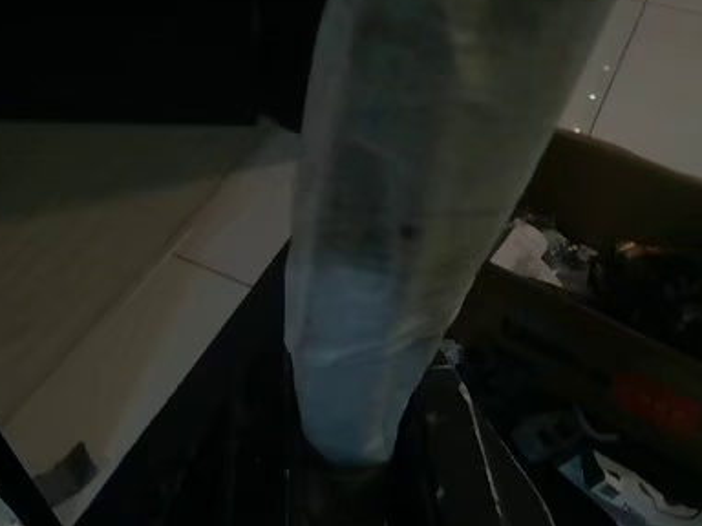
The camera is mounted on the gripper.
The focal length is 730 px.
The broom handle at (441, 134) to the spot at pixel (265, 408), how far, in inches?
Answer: 1.2 inches
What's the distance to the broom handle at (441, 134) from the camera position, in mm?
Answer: 64 millimeters
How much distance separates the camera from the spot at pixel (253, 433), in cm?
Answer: 7.0 centimeters
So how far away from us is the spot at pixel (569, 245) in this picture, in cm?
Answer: 101.4 centimeters
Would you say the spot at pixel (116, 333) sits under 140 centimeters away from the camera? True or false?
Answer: true
